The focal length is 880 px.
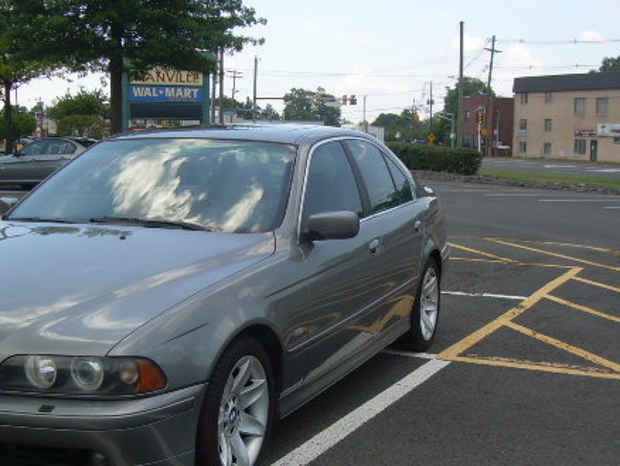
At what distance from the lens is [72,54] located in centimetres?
2416

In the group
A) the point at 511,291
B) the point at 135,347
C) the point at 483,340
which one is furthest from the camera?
the point at 511,291

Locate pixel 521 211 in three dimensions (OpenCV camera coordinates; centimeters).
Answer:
(476, -47, 2006)

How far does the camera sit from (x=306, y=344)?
14.2ft

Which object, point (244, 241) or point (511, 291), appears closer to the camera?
point (244, 241)

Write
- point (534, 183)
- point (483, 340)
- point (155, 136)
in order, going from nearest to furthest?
1. point (155, 136)
2. point (483, 340)
3. point (534, 183)

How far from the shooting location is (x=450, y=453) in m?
4.46

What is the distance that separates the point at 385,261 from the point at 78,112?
2597 inches

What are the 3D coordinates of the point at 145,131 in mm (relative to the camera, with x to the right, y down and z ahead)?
(-1039, -642, 5514)

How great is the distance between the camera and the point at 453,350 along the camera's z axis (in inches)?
264

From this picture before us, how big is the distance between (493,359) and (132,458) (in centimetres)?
382

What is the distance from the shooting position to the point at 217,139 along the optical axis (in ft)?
16.7

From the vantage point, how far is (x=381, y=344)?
5.60 meters

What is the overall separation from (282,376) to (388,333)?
173 cm

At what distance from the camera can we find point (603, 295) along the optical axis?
9.19m

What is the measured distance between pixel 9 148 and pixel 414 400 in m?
31.3

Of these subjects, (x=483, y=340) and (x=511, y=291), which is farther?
(x=511, y=291)

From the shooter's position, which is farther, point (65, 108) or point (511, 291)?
point (65, 108)

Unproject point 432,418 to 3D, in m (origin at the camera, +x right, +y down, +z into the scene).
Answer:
(0.70, 1.06, 5.03)

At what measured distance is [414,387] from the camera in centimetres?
565

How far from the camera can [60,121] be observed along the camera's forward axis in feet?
203

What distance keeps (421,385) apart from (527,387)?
71 cm

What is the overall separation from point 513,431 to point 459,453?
536mm
